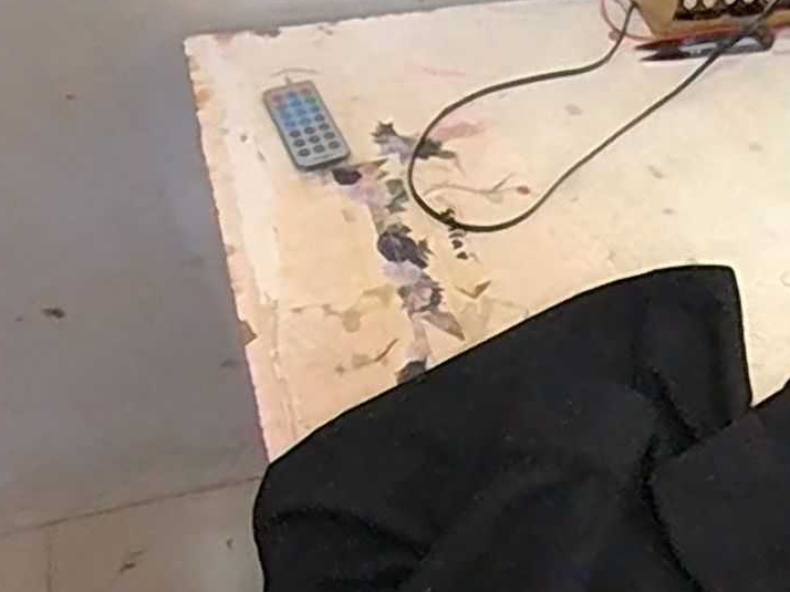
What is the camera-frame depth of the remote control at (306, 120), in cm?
63.8
